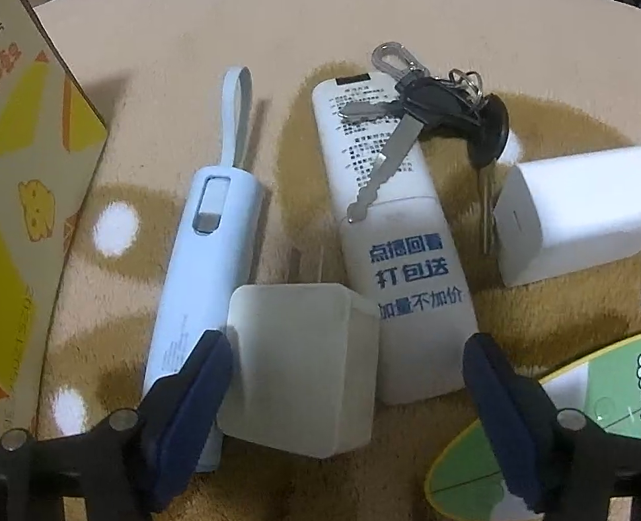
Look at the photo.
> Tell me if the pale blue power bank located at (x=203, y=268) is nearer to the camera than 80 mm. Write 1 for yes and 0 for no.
0
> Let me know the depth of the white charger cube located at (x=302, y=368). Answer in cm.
11.1 cm.
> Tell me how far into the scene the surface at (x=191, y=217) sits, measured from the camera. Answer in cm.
14.1 cm.
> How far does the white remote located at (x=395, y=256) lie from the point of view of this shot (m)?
0.136 m.
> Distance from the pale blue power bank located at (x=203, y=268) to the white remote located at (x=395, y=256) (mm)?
65 mm.
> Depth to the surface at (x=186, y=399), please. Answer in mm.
84 mm.
